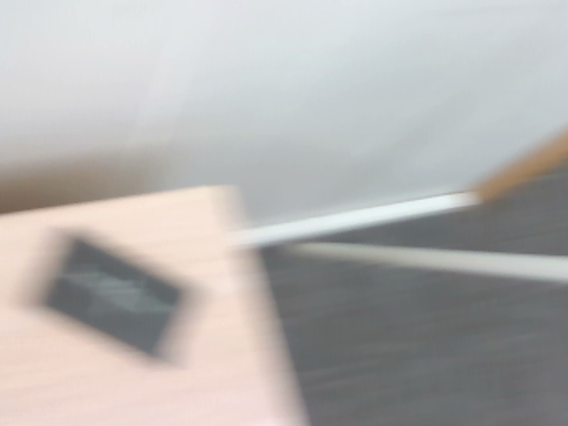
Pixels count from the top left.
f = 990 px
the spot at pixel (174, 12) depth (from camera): 66.9 cm
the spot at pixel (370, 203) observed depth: 145.9 cm
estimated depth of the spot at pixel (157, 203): 71.5 cm
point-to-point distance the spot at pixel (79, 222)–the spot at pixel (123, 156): 26.1 cm
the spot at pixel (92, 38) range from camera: 68.1 cm
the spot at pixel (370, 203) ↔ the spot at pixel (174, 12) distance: 82.4 cm
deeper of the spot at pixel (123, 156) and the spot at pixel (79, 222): the spot at pixel (123, 156)
